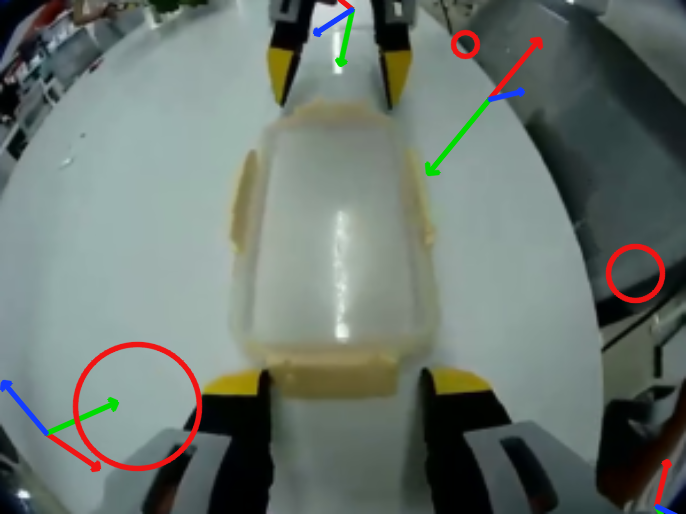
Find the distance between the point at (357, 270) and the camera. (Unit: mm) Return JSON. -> {"estimate_mm": 152}
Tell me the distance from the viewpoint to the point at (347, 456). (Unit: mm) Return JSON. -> {"estimate_mm": 113}
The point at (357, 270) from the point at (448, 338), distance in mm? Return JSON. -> {"estimate_mm": 65}
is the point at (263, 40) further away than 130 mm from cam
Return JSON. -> {"estimate": true}
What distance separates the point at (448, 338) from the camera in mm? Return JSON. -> {"estimate_mm": 137}
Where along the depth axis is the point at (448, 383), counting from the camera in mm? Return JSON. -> {"estimate_mm": 87}
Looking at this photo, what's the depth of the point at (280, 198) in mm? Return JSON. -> {"estimate_mm": 171}
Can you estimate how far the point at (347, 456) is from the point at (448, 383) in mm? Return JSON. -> {"estimate_mm": 74}
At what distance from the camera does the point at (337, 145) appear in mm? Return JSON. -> {"estimate_mm": 189}
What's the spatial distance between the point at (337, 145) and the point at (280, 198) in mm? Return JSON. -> {"estimate_mm": 61}
